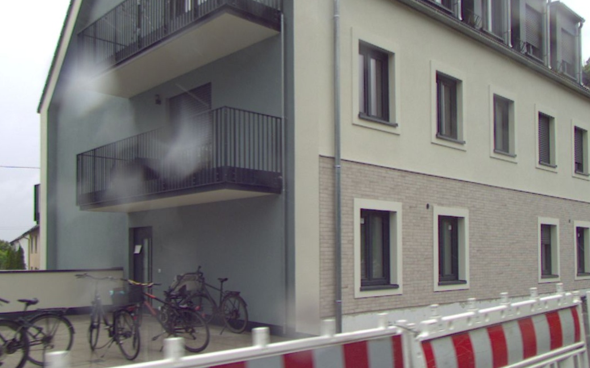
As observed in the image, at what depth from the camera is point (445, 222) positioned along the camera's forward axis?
1210 centimetres

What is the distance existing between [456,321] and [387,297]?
95.6 inches

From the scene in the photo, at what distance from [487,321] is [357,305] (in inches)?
179

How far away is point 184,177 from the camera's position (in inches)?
401

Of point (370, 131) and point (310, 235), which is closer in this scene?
point (310, 235)

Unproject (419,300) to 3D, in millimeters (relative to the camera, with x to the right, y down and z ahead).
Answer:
(2343, 2130, 10853)

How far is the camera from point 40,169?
17.5 metres

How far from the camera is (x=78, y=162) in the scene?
43.7ft

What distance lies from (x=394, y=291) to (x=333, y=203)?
2167 mm

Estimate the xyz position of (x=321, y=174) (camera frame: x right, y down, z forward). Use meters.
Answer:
(0.41, -0.13, 9.18)

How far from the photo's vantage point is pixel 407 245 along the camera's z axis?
10726 mm

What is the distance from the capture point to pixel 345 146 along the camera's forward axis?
9.69 meters

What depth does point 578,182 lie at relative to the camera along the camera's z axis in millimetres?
17201

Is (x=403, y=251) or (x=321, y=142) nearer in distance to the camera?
(x=321, y=142)

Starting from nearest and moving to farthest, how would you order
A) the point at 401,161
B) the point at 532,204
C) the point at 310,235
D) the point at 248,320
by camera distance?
the point at 310,235
the point at 248,320
the point at 401,161
the point at 532,204

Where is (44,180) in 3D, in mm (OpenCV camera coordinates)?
(-7999, -130, 17393)

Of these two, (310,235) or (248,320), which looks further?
(248,320)

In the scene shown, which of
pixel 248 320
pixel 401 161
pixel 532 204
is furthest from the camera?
pixel 532 204

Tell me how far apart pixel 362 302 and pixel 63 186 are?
37.3ft

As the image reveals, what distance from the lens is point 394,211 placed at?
10.7 meters

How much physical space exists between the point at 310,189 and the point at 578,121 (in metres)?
11.3

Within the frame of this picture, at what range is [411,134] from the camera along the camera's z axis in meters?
11.1

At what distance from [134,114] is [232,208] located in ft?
15.3
